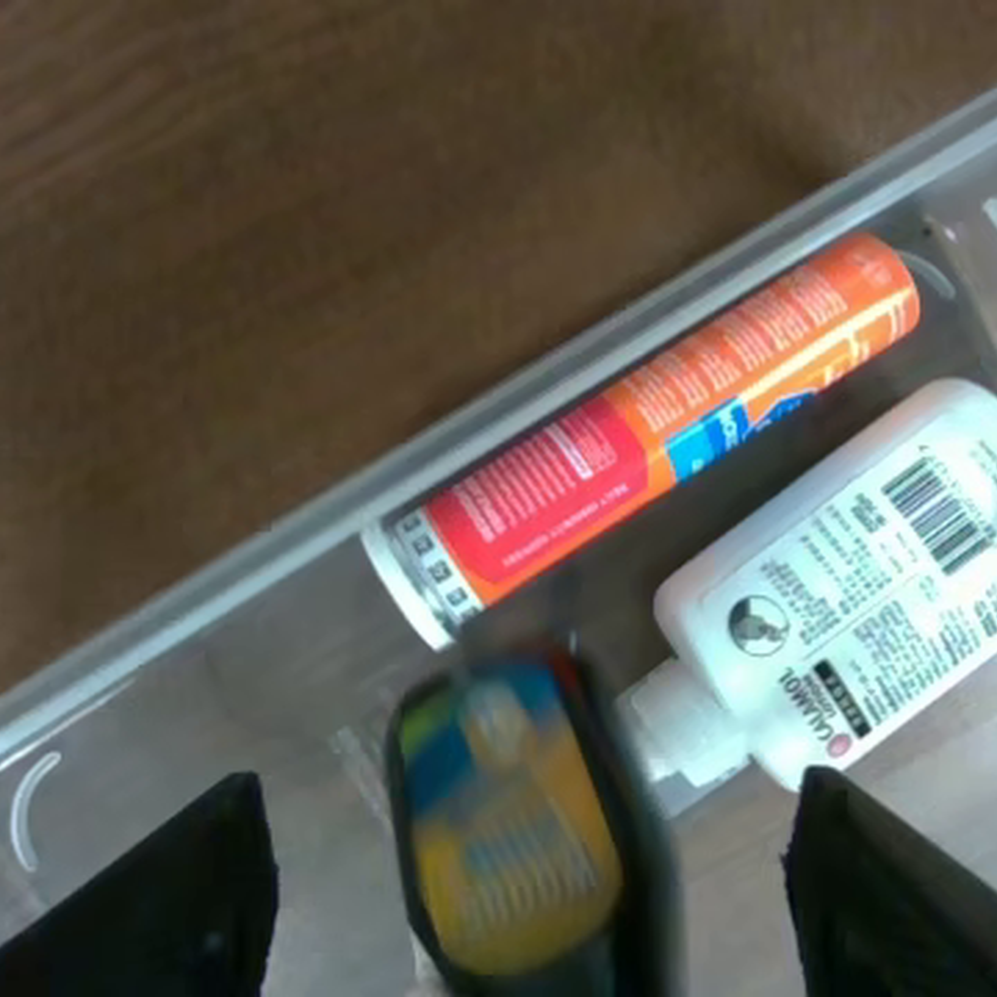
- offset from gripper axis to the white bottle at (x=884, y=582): right 7.9 centimetres and down 3.5 centimetres
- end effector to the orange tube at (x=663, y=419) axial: 11.9 centimetres
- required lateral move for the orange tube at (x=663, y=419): right
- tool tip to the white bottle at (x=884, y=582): 13.7 centimetres
